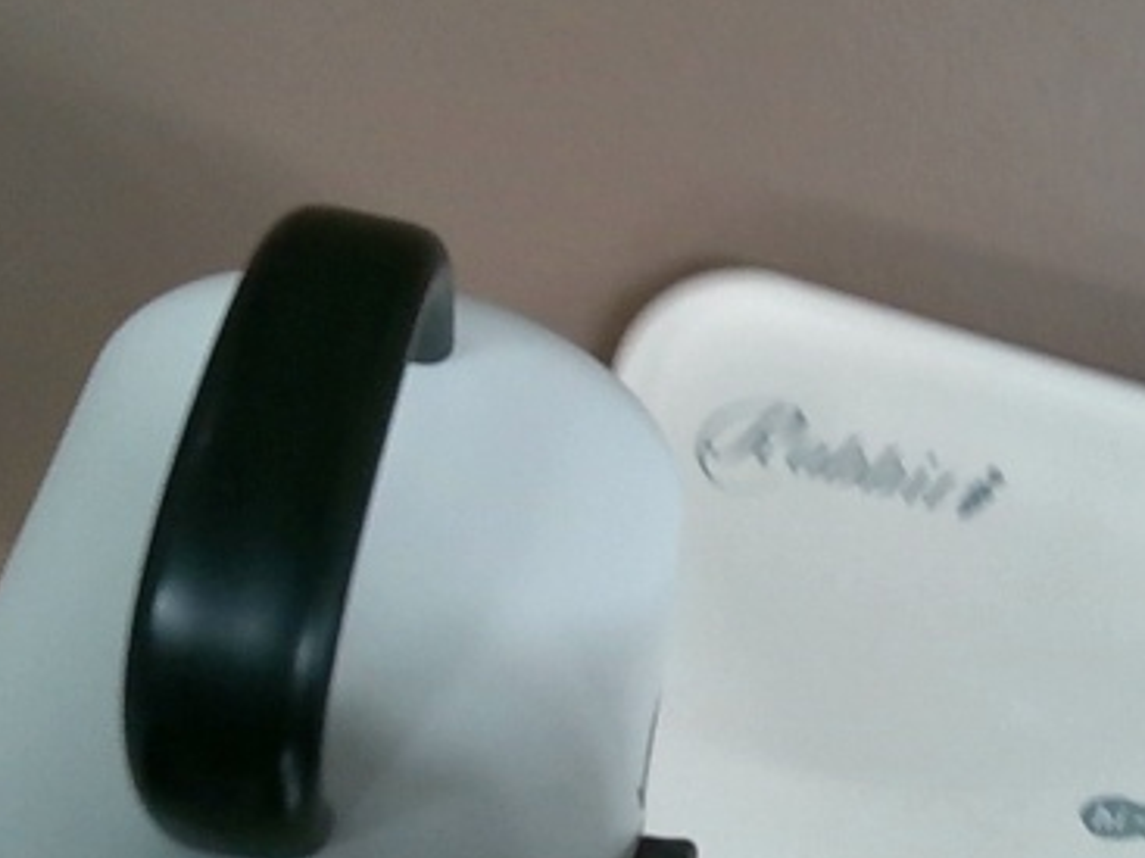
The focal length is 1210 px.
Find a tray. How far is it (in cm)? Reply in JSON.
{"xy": [1143, 638], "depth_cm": 36.7}
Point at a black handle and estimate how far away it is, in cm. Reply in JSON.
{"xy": [269, 544], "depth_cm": 9.3}
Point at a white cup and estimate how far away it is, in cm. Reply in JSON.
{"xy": [301, 669], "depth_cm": 9.3}
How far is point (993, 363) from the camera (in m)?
0.330
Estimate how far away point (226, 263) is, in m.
0.310
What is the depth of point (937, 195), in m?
0.315
